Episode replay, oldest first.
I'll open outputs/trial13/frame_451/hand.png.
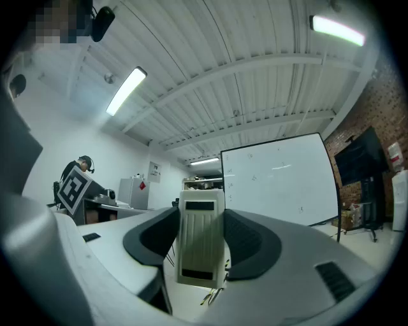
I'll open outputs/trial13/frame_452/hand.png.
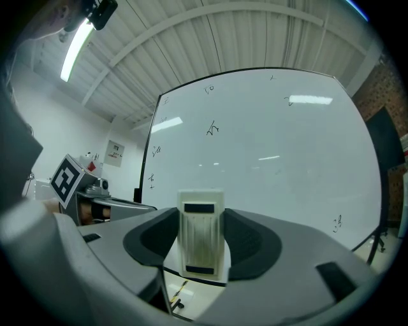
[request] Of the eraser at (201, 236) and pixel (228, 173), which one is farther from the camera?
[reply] pixel (228, 173)
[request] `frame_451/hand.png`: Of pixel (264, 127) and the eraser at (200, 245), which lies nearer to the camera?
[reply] the eraser at (200, 245)
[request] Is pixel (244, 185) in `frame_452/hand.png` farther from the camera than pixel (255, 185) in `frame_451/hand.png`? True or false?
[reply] false
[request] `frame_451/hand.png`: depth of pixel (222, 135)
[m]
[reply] approx. 2.45 metres
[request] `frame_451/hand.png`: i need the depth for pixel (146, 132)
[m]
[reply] approx. 2.54 metres
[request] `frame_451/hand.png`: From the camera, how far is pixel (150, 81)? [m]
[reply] approx. 1.23 metres
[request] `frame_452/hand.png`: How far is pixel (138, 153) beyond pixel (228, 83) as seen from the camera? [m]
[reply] approx. 2.31 metres
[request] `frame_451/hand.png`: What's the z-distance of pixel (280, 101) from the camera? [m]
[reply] approx. 1.47 metres
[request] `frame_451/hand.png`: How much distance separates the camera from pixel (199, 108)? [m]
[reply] approx. 1.86 metres
